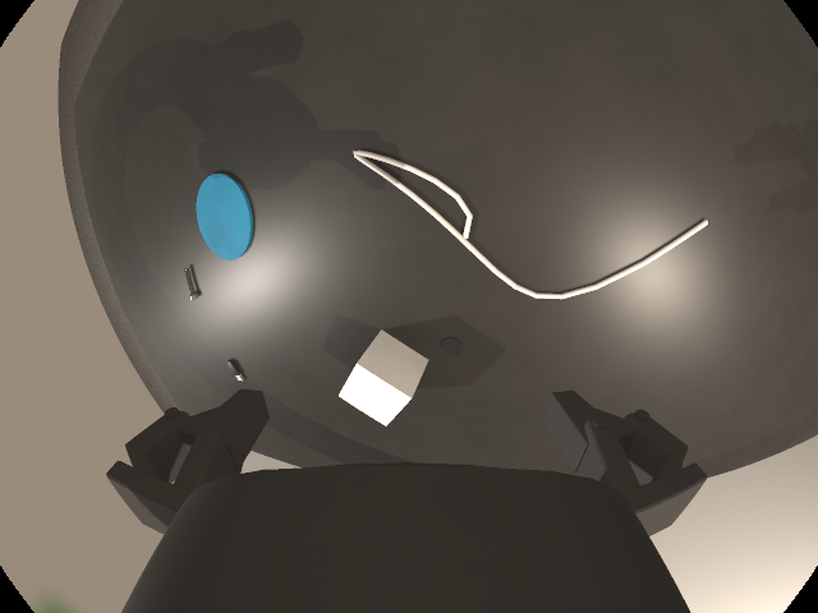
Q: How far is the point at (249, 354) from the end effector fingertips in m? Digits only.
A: 0.367
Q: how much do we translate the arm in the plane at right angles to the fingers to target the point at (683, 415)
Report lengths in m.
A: 0.295 right / 0.121 down
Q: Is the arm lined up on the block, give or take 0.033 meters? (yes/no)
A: no
